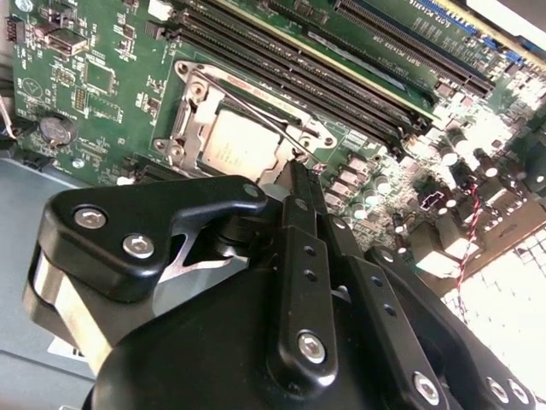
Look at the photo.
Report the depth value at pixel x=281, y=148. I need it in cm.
20.4
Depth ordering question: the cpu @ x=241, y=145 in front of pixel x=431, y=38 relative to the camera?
No.
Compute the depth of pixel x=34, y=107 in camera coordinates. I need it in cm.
21.8
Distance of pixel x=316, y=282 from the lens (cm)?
8.0
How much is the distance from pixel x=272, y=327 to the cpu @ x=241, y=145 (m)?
0.153
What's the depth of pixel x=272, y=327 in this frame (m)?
0.067
